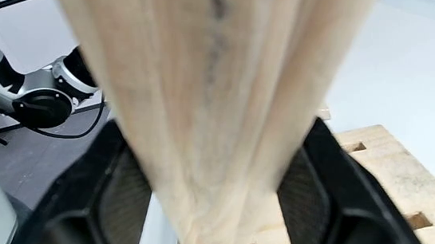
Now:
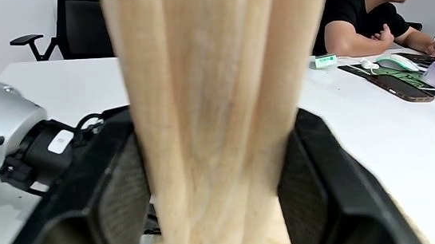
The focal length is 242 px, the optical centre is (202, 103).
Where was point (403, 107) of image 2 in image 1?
out of view
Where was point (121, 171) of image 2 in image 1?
on the gripper
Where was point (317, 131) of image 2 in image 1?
on the gripper
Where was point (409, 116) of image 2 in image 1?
out of view
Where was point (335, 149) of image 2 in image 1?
on the gripper
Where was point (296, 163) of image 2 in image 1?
on the gripper
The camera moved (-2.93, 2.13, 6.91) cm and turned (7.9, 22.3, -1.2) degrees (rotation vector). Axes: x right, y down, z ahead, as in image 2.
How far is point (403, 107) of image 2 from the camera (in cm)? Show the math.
Same point in image 1: out of view, so can't triangulate
Depth ≈ 47.3 cm
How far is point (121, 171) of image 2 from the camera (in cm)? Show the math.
Same point in image 1: it moves with the camera, so can't triangulate
Depth ≈ 6.0 cm
